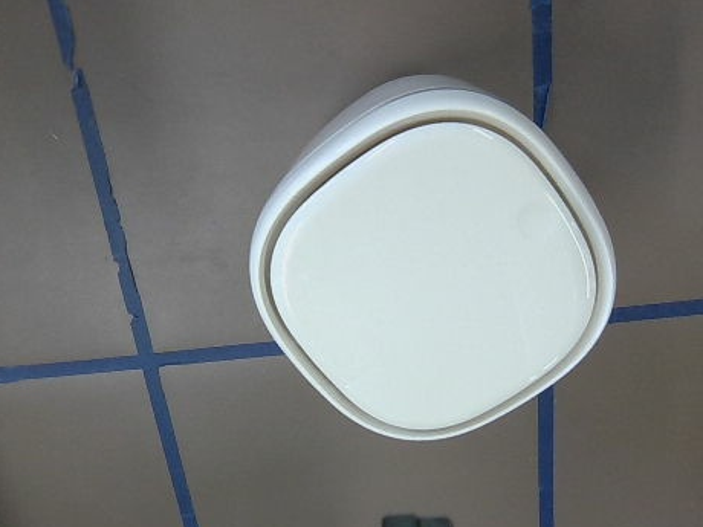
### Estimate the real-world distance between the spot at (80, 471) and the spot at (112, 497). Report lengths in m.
Approximately 0.028 m

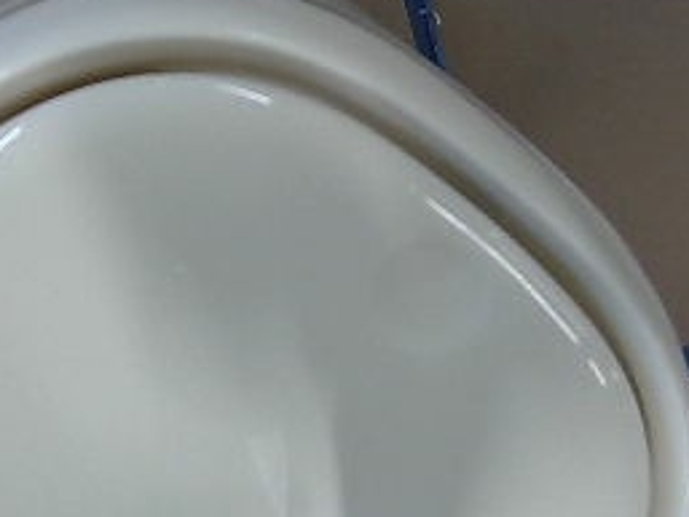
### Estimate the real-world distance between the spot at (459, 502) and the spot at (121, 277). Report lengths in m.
Approximately 0.055 m

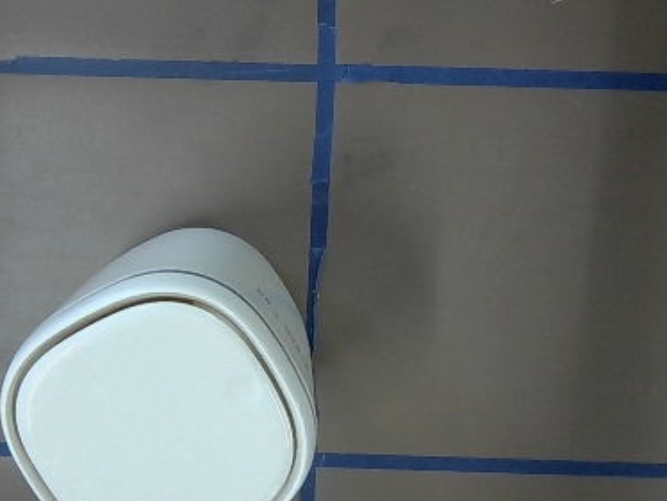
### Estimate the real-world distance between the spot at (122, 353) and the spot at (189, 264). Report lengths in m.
Approximately 0.052 m

